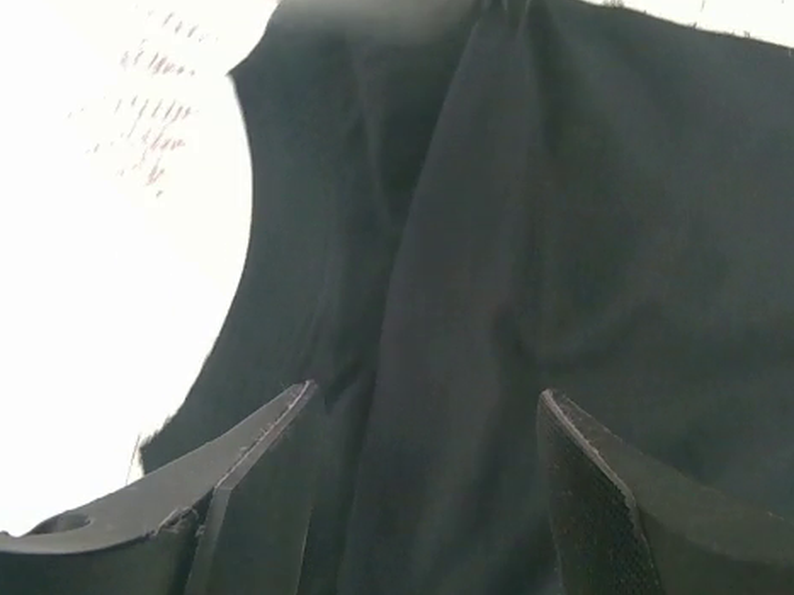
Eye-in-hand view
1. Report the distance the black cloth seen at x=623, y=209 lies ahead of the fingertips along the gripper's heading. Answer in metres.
0.083
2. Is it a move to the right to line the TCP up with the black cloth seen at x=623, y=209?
Yes.
